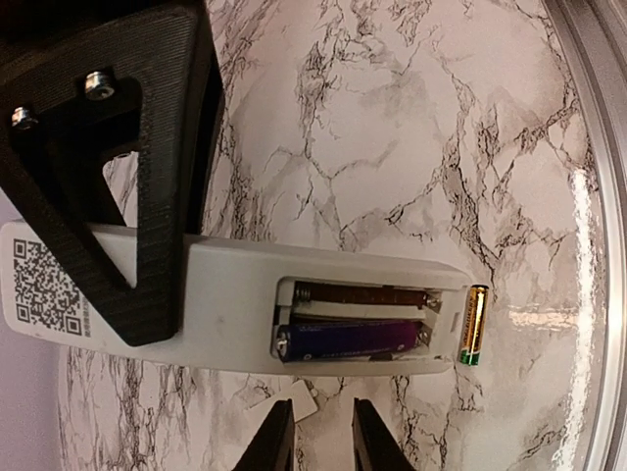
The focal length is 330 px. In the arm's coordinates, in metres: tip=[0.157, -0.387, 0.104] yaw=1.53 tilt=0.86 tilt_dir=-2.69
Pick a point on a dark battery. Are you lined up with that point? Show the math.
Dark battery: pixel (304, 342)
Spot straight below the gripper: (406, 380)
Gap right in the image: about 0.003 m
Gap up in the image: about 0.022 m
Image right, in the arm's axes = (cos(yaw), sin(yaw)) = (cos(1.53), sin(1.53)) = (0.041, 0.999)
Image up, in the arm's axes = (-sin(yaw), cos(yaw)) = (-0.999, 0.041)
Move = gap right * image right + gap up * image up = 0.003 * (0.041, 0.999) + 0.022 * (-0.999, 0.041) = (-0.022, 0.004) m
Target = tip + move = (0.157, -0.387) + (-0.022, 0.004) = (0.135, -0.383) m
Distance to move = sqrt((-0.022)^2 + 0.004^2) = 0.022 m
Lined up (within 0.02 m)? 0.022 >= 0.02, so no
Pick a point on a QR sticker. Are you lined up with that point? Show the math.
QR sticker: pixel (49, 299)
Spot straight below the gripper: (406, 380)
Gap right in the image: about -0.052 m
Gap up in the image: about 0.029 m
Image right, in the arm's axes = (cos(yaw), sin(yaw)) = (cos(1.53), sin(1.53)) = (0.041, 0.999)
Image up, in the arm's axes = (-sin(yaw), cos(yaw)) = (-0.999, 0.041)
Move = gap right * image right + gap up * image up = -0.052 * (0.041, 0.999) + 0.029 * (-0.999, 0.041) = (-0.031, -0.051) m
Target = tip + move = (0.157, -0.387) + (-0.031, -0.051) = (0.126, -0.438) m
Distance to move = sqrt((-0.031)^2 + (-0.051)^2) = 0.060 m
Lined up (within 0.02 m)? 0.060 >= 0.02, so no
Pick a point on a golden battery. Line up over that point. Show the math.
Golden battery: pixel (477, 294)
Spot straight below the gripper: (406, 380)
Gap right in the image: about 0.044 m
Gap up in the image: about 0.043 m
Image right, in the arm's axes = (cos(yaw), sin(yaw)) = (cos(1.53), sin(1.53)) = (0.041, 0.999)
Image up, in the arm's axes = (-sin(yaw), cos(yaw)) = (-0.999, 0.041)
Move = gap right * image right + gap up * image up = 0.044 * (0.041, 0.999) + 0.043 * (-0.999, 0.041) = (-0.041, 0.046) m
Target = tip + move = (0.157, -0.387) + (-0.041, 0.046) = (0.116, -0.341) m
Distance to move = sqrt((-0.041)^2 + 0.046^2) = 0.062 m
Lined up to begin with (within 0.02 m)? 0.062 >= 0.02, so no
